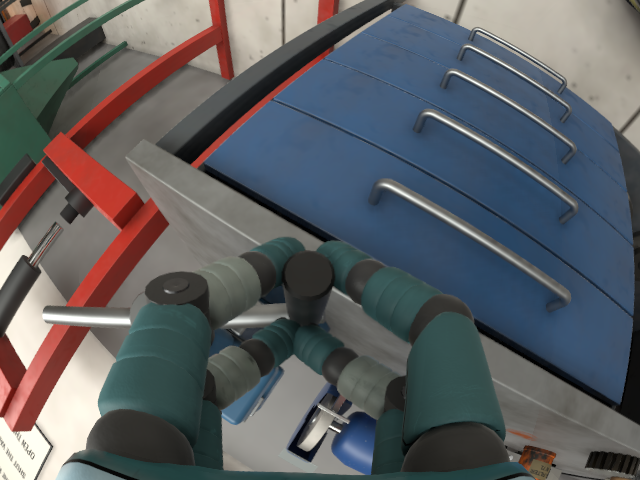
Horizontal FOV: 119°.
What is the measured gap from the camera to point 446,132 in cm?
37.9

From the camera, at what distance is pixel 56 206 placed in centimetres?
104.3

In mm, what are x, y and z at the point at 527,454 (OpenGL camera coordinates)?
(409, -422, -404)

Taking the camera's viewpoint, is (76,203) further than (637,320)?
No

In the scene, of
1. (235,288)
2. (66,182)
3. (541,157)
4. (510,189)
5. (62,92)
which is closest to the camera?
(235,288)

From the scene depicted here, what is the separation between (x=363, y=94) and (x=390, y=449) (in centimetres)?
42.4

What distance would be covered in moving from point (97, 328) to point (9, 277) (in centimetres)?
37.3

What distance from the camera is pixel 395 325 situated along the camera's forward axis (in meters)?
0.08

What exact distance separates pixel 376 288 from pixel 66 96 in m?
2.35

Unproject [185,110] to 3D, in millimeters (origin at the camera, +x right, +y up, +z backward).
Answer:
(-655, 631, -1312)

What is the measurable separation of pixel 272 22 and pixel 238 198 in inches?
44.35

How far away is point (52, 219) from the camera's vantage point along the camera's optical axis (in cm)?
101.4

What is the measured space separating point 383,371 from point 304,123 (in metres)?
0.33

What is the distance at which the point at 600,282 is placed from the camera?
0.967ft

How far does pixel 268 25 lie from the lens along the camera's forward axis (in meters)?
1.04

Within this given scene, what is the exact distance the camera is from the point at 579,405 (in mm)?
207

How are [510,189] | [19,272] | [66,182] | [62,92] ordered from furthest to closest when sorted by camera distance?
[62,92], [66,182], [19,272], [510,189]

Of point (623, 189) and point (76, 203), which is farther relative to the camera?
point (76, 203)

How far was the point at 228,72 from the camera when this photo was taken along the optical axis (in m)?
1.35

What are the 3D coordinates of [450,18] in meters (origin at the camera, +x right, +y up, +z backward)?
(0.388, 0.658, -0.692)

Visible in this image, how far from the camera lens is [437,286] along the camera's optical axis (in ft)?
0.93

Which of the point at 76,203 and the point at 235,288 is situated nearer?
the point at 235,288

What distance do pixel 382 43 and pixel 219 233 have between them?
44.9cm
